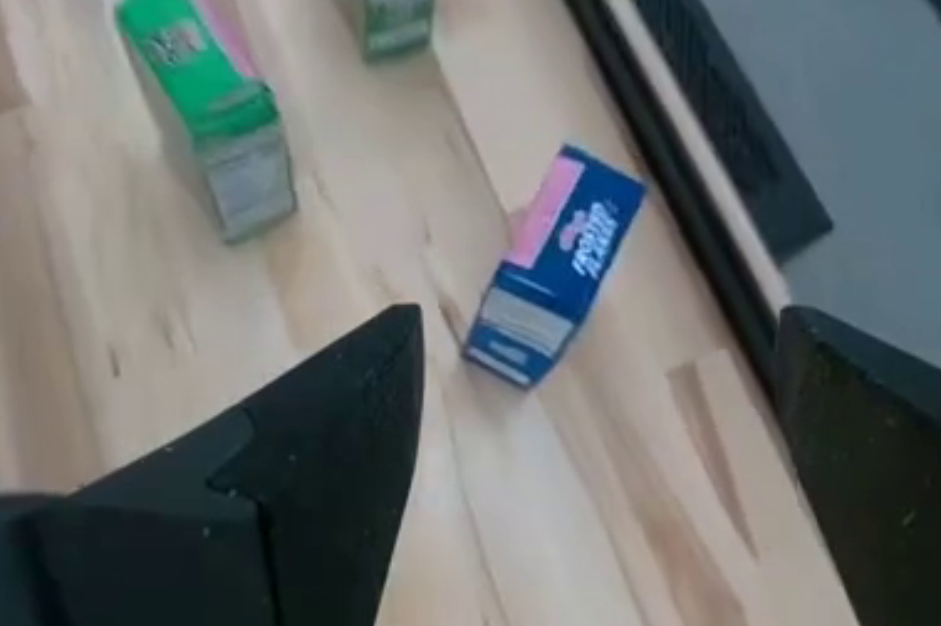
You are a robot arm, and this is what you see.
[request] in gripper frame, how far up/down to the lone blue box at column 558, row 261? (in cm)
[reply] down: 7.7
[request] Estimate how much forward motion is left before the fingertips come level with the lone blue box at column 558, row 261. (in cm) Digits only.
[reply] 19.7
